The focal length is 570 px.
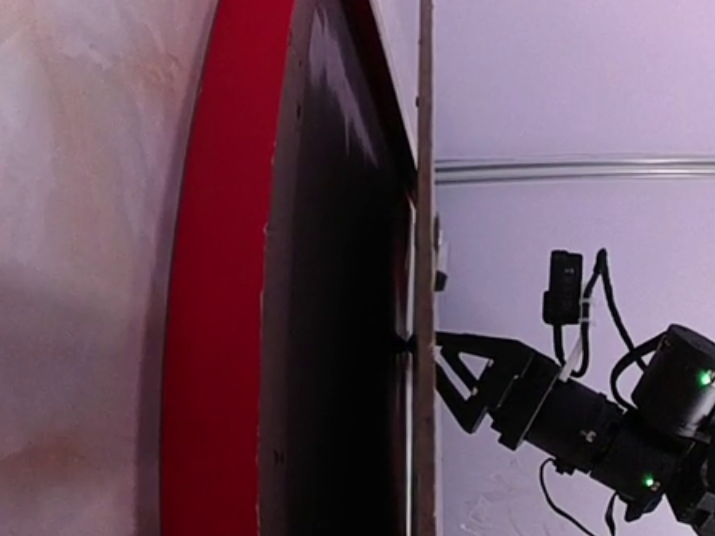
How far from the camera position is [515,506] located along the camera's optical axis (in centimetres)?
73.0

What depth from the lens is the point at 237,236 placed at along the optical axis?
0.11 meters

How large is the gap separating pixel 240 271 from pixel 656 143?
825mm

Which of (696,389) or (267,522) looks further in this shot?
(696,389)

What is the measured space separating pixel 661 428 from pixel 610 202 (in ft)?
1.89

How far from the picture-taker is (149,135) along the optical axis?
10.1cm

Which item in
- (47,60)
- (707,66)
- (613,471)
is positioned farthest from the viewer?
(707,66)

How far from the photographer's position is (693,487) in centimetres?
32.4

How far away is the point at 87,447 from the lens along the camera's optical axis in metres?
0.08

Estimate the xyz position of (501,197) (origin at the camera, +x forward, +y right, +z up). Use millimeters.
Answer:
(873, 227, 113)

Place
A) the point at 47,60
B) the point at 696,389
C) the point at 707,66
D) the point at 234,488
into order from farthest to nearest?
the point at 707,66, the point at 696,389, the point at 234,488, the point at 47,60

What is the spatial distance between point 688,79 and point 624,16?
0.16 meters

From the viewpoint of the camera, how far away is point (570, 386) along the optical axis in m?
0.36

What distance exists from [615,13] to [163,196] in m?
0.53

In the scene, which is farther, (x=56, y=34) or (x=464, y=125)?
(x=464, y=125)

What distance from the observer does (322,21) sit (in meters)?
0.17

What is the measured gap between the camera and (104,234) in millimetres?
87

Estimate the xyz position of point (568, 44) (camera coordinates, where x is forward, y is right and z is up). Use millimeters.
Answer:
(541, 219, 241)

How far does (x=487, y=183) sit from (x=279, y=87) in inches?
31.80

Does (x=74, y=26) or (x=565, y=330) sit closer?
(x=74, y=26)

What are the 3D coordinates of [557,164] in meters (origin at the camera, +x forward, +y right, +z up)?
(0.843, 0.312, 0.167)

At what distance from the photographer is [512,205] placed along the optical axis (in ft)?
2.84
